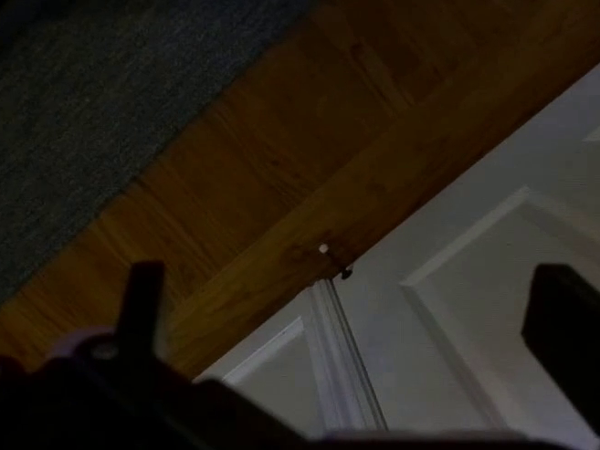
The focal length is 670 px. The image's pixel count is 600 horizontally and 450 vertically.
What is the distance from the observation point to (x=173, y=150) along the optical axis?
1.245m

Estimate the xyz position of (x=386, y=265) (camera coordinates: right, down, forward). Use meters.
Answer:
(0.151, 0.072, 1.208)

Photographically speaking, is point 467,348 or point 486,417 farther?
point 467,348

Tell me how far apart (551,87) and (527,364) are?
0.689 metres

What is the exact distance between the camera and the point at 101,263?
4.242 feet

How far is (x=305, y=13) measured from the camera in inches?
47.22

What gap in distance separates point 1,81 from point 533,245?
93.2cm

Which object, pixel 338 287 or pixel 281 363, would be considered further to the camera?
pixel 338 287

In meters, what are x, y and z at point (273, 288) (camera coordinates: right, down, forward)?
(-0.055, 0.129, 1.344)

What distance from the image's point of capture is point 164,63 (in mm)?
1197

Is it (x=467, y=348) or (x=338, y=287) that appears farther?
(x=338, y=287)

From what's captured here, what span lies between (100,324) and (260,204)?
1.350ft

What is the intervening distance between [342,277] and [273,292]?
14.9cm

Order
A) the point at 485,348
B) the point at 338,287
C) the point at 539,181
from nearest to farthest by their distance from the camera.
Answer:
the point at 485,348 → the point at 539,181 → the point at 338,287

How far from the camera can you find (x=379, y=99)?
1.257 m

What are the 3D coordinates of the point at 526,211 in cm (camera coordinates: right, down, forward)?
(33.0, -2.0, 103.3)

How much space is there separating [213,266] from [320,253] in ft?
0.698

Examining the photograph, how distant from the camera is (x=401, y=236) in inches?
49.81

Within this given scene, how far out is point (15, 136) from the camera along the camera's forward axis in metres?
1.204

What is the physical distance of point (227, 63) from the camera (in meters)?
1.209

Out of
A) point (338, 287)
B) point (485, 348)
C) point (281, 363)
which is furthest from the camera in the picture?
point (338, 287)

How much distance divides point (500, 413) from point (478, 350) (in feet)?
0.383

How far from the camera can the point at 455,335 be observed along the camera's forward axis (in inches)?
35.39
